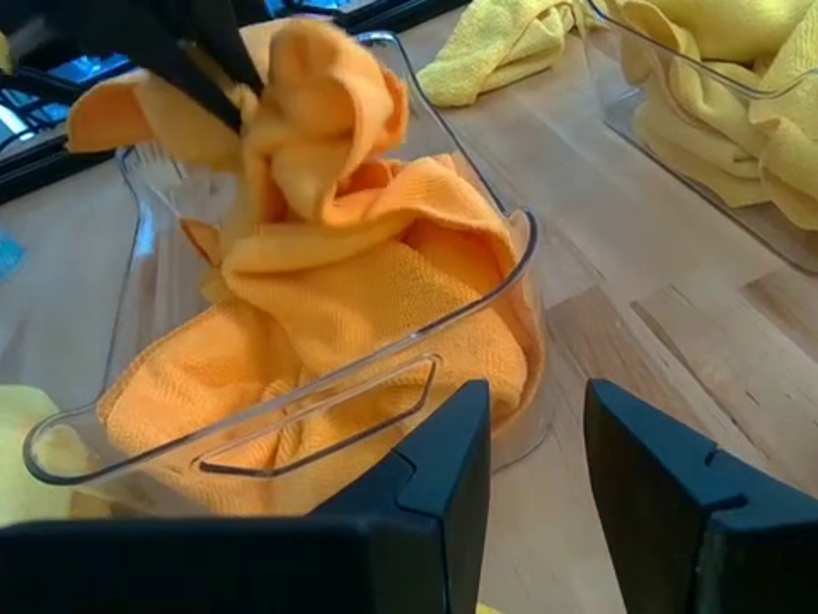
The gripper's vertical error to the yellow towel @ (506,41), expressed in its own frame, is 10.3 cm up.
The planar move that aligns the end effector with the orange towel @ (358,244) is 6.3 cm left and 0.1 cm up.
Depth-wise, along the approach, the orange towel @ (358,244) lies in front of the fingers by 12.4 cm.
